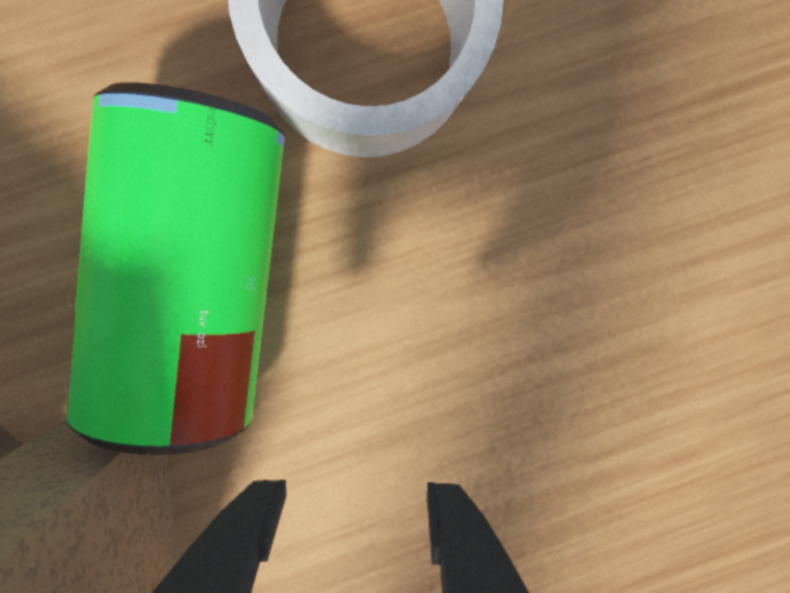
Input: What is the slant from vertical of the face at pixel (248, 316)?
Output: 23 degrees
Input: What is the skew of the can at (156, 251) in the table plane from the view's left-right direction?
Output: 82 degrees
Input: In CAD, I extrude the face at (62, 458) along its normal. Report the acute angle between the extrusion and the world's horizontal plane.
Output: 0 degrees
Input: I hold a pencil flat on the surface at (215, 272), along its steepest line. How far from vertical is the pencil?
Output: 53 degrees
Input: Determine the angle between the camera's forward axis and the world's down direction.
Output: 7 degrees
